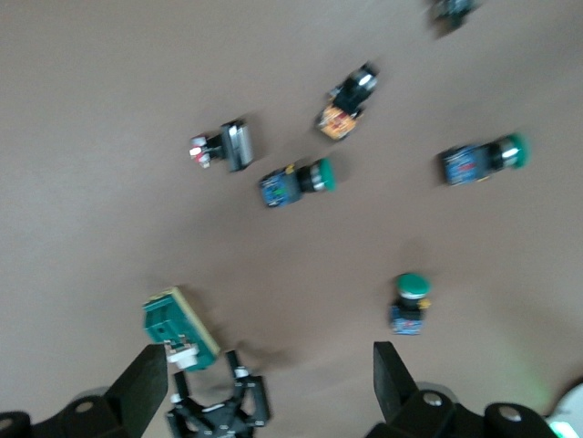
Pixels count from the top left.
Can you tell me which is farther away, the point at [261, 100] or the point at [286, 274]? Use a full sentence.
As for the point at [261, 100] and the point at [286, 274], the farther away is the point at [286, 274].

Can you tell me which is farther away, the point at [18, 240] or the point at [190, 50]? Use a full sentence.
As for the point at [18, 240] and the point at [190, 50], the farther away is the point at [18, 240].

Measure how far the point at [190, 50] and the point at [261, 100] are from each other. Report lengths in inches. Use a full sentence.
The distance of the point at [190, 50] from the point at [261, 100] is about 3.4 inches.

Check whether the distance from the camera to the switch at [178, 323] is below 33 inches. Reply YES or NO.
YES

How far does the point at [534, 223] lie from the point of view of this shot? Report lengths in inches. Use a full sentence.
The point at [534, 223] appears at a camera distance of 16.6 inches.

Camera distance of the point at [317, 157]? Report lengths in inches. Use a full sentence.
The depth of the point at [317, 157] is 15.7 inches.

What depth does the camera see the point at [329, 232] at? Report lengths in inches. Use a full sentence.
Seen from the camera, the point at [329, 232] lies at a depth of 17.1 inches.

